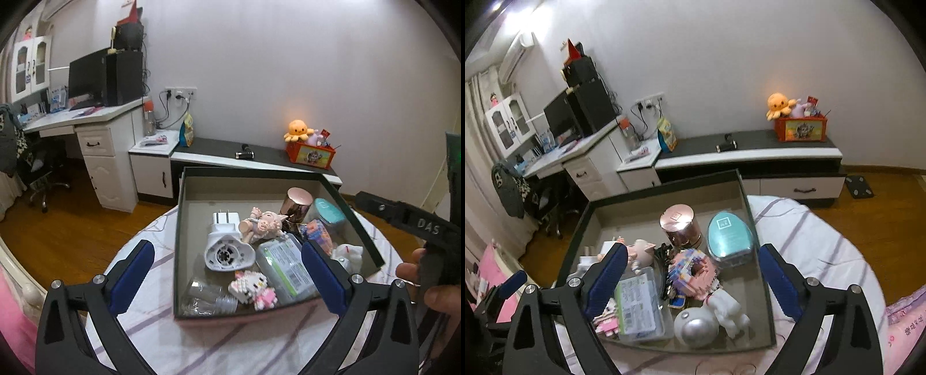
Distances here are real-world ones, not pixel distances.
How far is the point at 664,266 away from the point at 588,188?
116.8 centimetres

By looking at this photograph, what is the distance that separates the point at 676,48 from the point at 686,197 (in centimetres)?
110.9

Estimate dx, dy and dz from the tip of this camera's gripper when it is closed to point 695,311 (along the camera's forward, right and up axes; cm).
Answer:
(1.0, 0.2, -6.7)

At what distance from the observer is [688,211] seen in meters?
0.224

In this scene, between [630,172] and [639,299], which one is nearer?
[639,299]

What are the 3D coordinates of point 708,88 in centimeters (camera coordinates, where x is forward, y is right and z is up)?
(101.0, 11.1, 72.1)

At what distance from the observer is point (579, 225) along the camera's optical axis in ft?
0.873

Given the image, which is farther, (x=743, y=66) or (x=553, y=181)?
(x=553, y=181)

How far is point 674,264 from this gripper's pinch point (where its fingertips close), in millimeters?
73

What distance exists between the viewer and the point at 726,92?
3.289ft

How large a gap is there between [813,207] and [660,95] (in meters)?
1.315

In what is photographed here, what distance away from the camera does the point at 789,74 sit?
0.794 metres

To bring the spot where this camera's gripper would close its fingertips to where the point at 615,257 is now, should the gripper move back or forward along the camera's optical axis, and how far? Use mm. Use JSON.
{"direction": "back", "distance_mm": 36}

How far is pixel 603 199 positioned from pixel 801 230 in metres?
0.329

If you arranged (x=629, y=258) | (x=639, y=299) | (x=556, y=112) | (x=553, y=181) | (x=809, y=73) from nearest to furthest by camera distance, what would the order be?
(x=639, y=299) → (x=629, y=258) → (x=809, y=73) → (x=556, y=112) → (x=553, y=181)

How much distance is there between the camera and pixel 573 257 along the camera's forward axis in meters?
0.230

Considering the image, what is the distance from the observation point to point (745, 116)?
1.090m

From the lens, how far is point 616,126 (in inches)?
45.71

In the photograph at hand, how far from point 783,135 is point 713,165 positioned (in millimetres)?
471

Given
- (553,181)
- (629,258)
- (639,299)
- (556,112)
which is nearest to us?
(639,299)

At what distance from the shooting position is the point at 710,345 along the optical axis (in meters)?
0.137

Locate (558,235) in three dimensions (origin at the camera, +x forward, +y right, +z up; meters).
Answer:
(1.436, -1.384, -0.384)

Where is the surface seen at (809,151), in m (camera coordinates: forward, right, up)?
(0.820, 0.665, 0.268)

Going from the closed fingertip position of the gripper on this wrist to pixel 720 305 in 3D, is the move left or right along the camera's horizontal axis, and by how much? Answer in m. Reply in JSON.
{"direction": "right", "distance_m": 0.025}

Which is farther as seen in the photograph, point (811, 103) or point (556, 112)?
point (556, 112)

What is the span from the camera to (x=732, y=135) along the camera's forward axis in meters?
1.149

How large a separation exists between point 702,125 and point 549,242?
2005 mm
